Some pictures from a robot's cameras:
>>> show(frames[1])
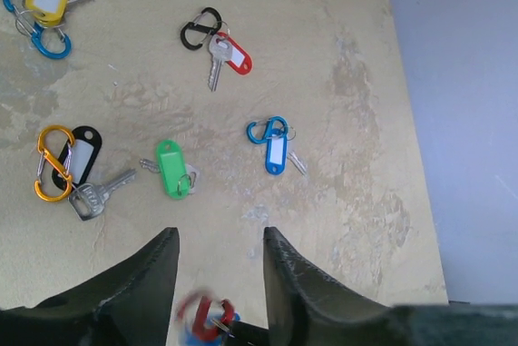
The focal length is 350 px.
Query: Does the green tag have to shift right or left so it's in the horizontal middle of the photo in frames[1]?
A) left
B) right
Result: B
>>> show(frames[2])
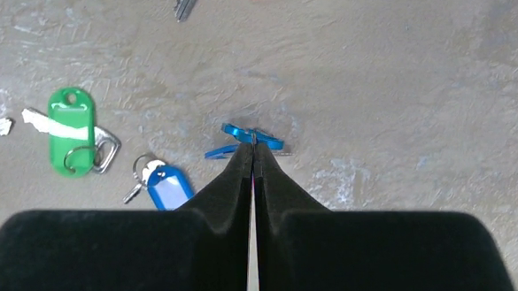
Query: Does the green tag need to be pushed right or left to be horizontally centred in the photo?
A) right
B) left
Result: A
